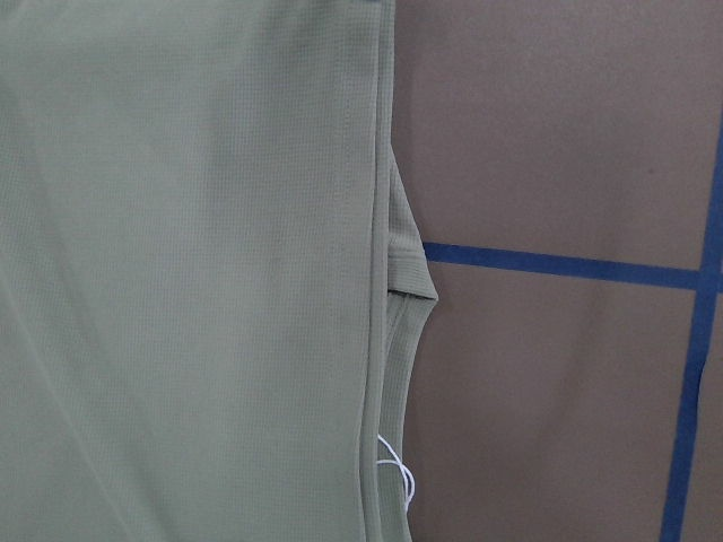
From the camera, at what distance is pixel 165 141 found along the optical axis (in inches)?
11.60

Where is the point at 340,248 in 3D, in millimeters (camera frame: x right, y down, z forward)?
(-12, -11, 279)

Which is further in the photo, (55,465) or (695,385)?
(55,465)

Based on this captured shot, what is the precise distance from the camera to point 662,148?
26.0 centimetres

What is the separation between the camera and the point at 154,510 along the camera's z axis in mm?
300

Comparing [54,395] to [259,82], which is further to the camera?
[54,395]

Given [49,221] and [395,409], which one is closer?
[395,409]

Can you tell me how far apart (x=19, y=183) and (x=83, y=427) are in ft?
0.485

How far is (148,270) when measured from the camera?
29.6cm

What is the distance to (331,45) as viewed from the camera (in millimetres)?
277

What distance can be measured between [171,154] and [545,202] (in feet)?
0.674

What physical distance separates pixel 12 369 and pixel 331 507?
8.08 inches

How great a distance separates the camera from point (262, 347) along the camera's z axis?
286 mm

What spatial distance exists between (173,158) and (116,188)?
38 millimetres

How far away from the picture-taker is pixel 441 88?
274mm

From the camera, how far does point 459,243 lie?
0.902 ft

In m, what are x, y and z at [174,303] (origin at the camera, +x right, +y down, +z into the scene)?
(-0.106, 0.019, 0.294)

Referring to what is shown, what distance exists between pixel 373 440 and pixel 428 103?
0.182 metres

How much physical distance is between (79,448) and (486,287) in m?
0.252

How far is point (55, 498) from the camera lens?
12.18 inches

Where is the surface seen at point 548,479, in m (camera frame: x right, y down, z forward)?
(0.097, 0.110, 0.273)
